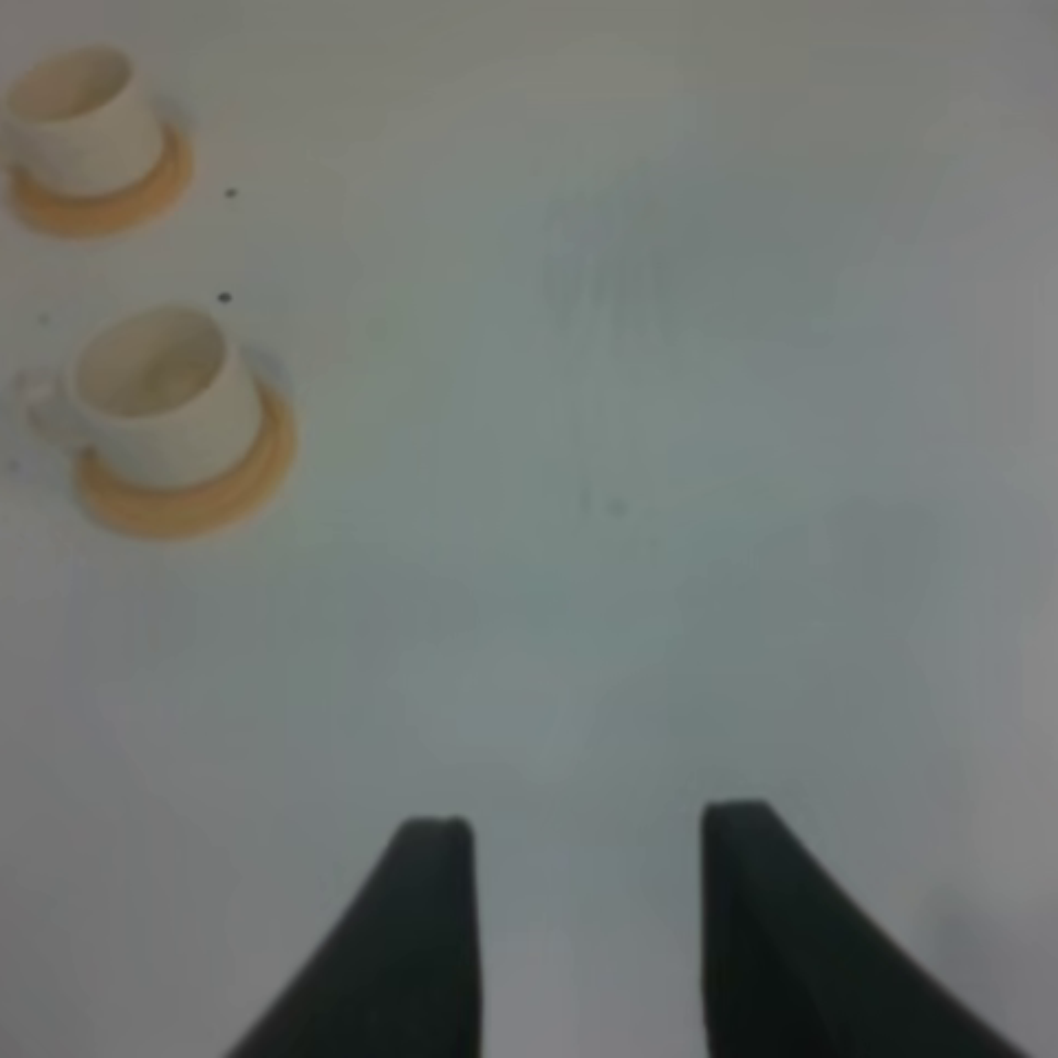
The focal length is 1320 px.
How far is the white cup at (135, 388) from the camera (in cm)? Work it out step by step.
Actual size ≈ 6.1 cm
Opposite edges: (106, 332), (187, 486)
Size in the image = √((187 − 106)² + (486 − 332)²) = 174 px
Depth = focal length × actual size / size in the image = 1320 × 6.1 / 174 = 46.3 cm
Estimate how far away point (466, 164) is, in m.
0.58
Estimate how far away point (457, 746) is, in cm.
40.8
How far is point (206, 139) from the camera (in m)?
0.60
